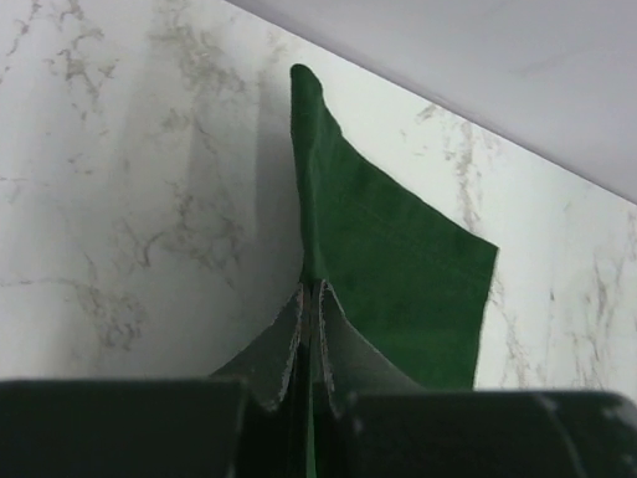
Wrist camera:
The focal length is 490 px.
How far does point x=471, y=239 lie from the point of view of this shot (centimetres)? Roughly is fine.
28 cm
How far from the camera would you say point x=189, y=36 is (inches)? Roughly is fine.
7 in
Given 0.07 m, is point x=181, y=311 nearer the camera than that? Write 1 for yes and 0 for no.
0
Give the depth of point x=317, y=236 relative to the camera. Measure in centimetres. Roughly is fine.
21 cm
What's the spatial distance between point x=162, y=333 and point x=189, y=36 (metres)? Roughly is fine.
0.11 m
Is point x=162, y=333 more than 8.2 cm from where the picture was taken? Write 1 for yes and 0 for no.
1
